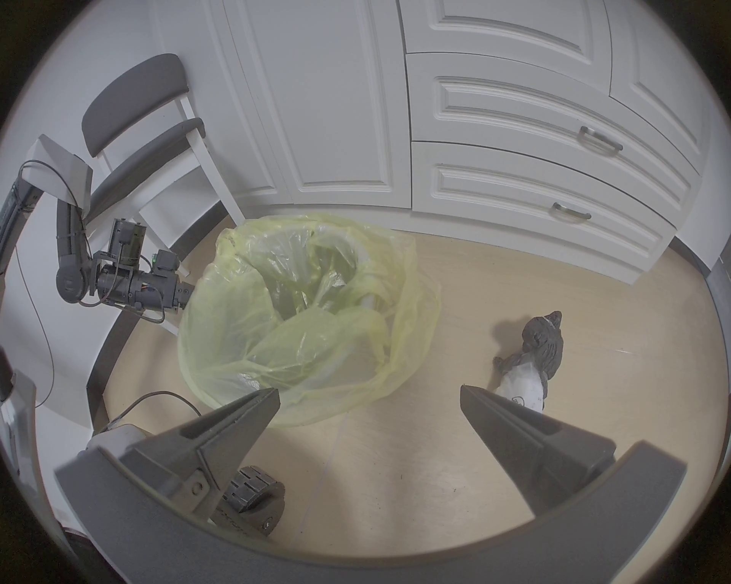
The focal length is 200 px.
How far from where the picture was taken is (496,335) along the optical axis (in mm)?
353

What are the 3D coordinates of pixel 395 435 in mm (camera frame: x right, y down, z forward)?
(49, 238, 282)

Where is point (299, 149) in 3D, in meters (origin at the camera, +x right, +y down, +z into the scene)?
(-0.182, -0.391, 0.454)

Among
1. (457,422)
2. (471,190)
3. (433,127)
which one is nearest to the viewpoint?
(457,422)

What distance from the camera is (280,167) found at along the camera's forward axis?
1.697ft

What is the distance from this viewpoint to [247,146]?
1.566ft

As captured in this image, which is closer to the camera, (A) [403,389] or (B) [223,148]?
(A) [403,389]

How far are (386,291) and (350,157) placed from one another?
43.6cm

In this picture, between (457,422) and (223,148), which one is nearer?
(457,422)

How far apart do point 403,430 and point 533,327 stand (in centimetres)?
26.5

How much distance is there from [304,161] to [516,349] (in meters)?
0.695

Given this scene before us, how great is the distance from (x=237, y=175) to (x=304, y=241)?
648mm

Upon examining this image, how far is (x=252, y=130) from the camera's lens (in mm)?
426

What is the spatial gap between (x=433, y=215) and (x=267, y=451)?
66.2 centimetres

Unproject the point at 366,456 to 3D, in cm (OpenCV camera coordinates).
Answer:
(0.1, 26.9, 26.7)

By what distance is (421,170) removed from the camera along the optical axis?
1.330ft

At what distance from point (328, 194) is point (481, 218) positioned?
43.5 cm

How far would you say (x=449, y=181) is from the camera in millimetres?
402

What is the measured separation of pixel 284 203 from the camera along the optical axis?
64.1 cm

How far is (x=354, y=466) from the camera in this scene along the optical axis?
258mm

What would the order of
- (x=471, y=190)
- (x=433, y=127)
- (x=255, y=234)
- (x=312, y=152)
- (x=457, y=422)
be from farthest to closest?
(x=312, y=152) → (x=471, y=190) → (x=433, y=127) → (x=457, y=422) → (x=255, y=234)

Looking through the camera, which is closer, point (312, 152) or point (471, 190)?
point (471, 190)

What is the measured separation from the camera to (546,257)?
1.451 ft
